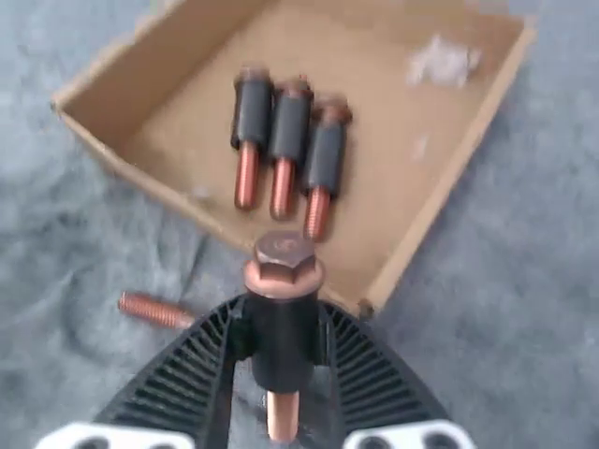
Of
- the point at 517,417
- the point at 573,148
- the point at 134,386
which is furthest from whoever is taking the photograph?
the point at 573,148

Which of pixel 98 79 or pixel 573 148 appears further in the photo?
pixel 573 148

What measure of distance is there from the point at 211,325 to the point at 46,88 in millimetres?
203

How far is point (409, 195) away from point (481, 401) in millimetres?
92

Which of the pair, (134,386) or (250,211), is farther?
(250,211)

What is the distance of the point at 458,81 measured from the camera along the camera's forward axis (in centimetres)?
22.4

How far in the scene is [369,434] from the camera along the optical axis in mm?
74

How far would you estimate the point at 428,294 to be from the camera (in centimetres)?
18.2

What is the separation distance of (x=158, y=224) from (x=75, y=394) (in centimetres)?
7.7

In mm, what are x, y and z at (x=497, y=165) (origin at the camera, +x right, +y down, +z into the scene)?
(93, -30, 209)

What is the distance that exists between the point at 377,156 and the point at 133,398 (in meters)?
0.161

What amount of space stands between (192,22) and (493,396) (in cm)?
22.2

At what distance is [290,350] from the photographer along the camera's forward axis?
4.31 inches

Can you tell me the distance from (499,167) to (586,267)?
59 mm

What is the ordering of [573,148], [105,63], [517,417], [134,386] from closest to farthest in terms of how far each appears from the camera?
[134,386], [517,417], [105,63], [573,148]

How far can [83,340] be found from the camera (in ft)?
0.577

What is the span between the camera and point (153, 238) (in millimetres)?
194

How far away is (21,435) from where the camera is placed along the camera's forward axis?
0.161 metres

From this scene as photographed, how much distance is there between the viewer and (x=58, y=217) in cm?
19.9

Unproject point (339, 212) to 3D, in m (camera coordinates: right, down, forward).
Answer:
(0.014, -0.006, 0.197)

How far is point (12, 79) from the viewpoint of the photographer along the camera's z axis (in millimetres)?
237

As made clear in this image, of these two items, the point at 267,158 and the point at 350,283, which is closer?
the point at 350,283

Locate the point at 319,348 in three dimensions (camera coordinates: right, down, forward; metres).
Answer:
(0.003, 0.033, 0.112)
